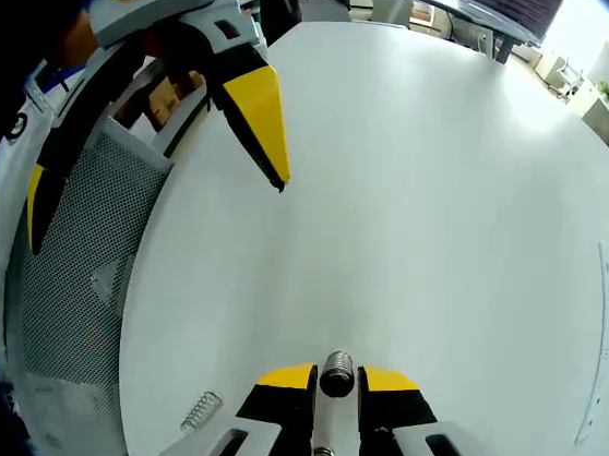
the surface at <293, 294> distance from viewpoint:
15.5 centimeters
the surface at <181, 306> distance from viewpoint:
16.2 centimeters
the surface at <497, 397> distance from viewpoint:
9.5 centimeters
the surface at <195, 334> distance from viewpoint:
15.2 centimeters
